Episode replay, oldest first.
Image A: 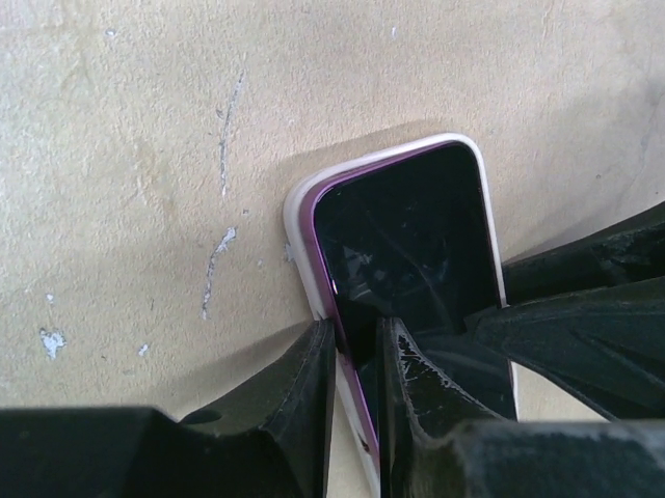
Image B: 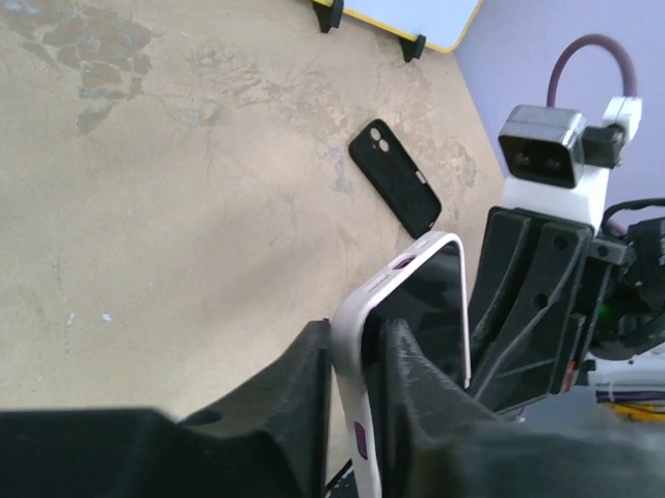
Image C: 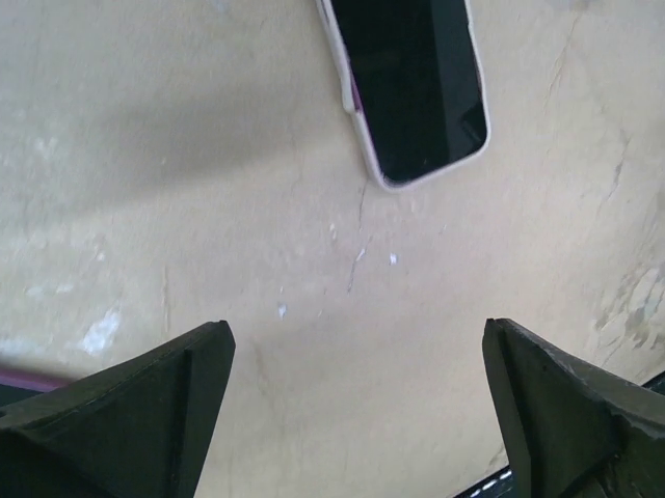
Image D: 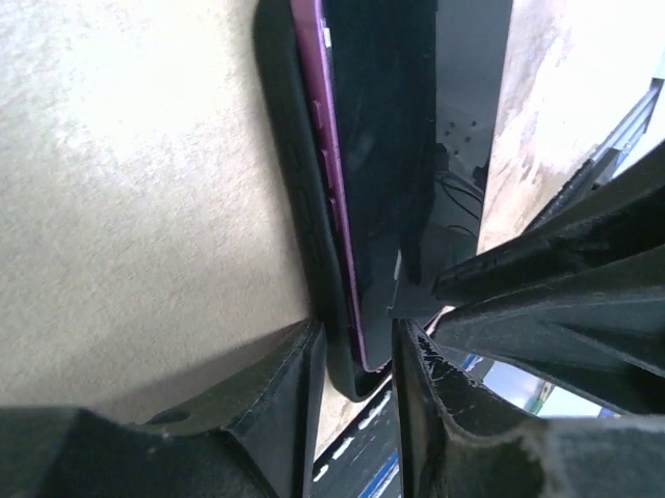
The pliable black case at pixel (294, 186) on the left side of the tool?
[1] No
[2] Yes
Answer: [2]
